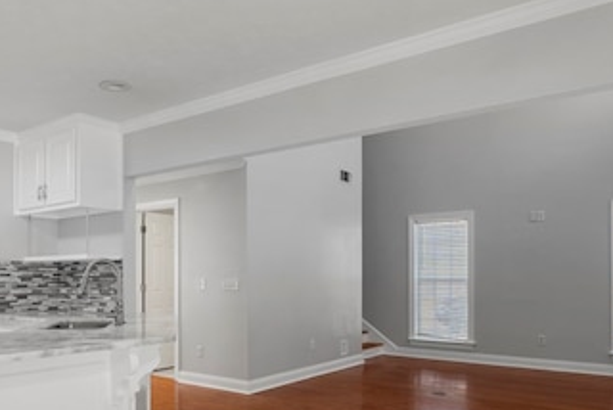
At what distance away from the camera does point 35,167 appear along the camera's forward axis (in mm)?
4964

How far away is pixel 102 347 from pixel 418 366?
18.8 feet

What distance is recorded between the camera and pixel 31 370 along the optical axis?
2270 mm

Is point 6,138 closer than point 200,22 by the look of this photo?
No

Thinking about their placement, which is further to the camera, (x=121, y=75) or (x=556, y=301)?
(x=556, y=301)

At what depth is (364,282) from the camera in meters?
9.01

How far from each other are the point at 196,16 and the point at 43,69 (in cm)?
132

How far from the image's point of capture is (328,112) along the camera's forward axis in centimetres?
380

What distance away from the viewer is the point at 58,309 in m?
5.27

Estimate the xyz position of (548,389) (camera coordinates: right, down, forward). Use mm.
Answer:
(2554, 2004, 6130)

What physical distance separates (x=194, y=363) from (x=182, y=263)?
45.0 inches

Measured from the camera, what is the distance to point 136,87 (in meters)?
4.12

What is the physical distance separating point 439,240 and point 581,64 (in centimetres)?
560

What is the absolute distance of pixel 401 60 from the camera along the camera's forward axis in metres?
3.55

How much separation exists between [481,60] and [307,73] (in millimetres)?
1119

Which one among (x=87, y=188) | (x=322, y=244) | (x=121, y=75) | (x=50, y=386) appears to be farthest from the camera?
(x=322, y=244)

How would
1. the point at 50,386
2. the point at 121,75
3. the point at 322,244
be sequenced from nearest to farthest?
the point at 50,386
the point at 121,75
the point at 322,244

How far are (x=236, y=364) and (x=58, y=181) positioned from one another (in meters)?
2.57

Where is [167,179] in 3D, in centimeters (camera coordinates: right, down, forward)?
(-162, -28, 638)

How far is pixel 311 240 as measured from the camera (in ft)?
22.2

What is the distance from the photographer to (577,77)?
3.02 meters

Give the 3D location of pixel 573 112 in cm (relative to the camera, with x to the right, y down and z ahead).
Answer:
(327, -110, 768)
